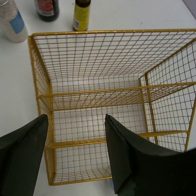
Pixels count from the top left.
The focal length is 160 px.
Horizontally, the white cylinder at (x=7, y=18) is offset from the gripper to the left.
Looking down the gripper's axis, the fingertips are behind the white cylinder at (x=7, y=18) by 27.7 cm.
